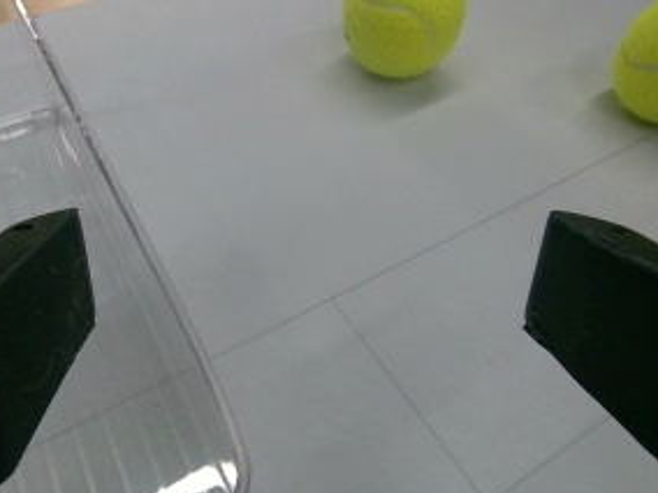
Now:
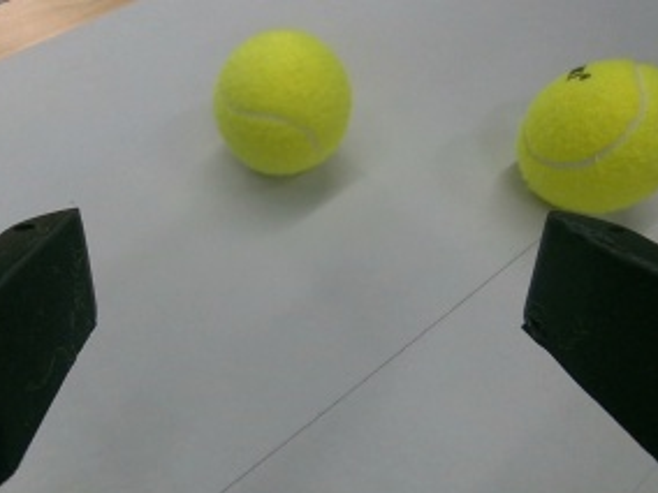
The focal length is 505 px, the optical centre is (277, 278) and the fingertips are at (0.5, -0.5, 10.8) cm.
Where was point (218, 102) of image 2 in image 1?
[353, 0]
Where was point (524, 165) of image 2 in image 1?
[620, 77]
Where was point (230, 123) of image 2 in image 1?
[361, 16]
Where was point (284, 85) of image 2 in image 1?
out of view
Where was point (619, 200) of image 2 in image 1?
out of view
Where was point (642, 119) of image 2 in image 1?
out of view
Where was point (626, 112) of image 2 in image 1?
out of view
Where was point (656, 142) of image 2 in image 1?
out of view
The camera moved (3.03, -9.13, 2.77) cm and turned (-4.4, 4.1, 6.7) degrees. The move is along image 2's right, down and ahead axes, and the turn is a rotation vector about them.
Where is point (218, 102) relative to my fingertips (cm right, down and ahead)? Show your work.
Match in image 1: (353, 0)
Lens distortion: small
Without the rotation = (353, 0) rotated by (4.4, -4.1, -6.7) degrees = (283, -56)
Disparity in y = -56 - 102 = -158 px
Pixels from centre = -56 - 278 = -334 px
Depth = (focal length * move down - pixels from centre * move ahead) / disparity = (505 * (-9.13) - (-334) * 2.77) / (-158) = (-4610.65 - (-925.18)) / (-158) = -3685.47 / (-158) = 23.3 cm
Right of the camera = (x - centre x) * depth / focal length = (218 - 277) * 23.3 / 505 = -2.7 cm
Down from the camera = (y - centre y) * depth / focal length = (102 - 278) * 23.3 / 505 = -8.1 cm
From the fingertips = (right, down, depth) - fingertips = (-2.7, -8.1, 23.3) - (0.5, -0.5, 10.8) = (-3.2, -7.6, 12.5) cm
Between the fingers? no
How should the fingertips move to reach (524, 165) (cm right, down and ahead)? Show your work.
Match in image 1: (620, 77)
Lens distortion: small
Without the rotation = (620, 77) rotated by (4.4, -4.1, -6.7) degrees = (554, 4)
Disparity in y = 4 - 165 = -161 px
Pixels from centre = 4 - 278 = -274 px
Depth = (focal length * move down - pixels from centre * move ahead) / disparity = (505 * (-9.13) - (-274) * 2.77) / (-161) = (-4610.65 - (-758.98)) / (-161) = -3851.67 / (-161) = 23.9 cm
Right of the camera = (x - centre x) * depth / focal length = (524 - 277) * 23.9 / 505 = 11.7 cm
Down from the camera = (y - centre y) * depth / focal length = (165 - 278) * 23.9 / 505 = -5.3 cm
From the fingertips = (right, down, depth) - fingertips = (11.7, -5.3, 23.9) - (0.5, -0.5, 10.8) = (11.2, -4.8, 13.1) cm
Between the fingers? no
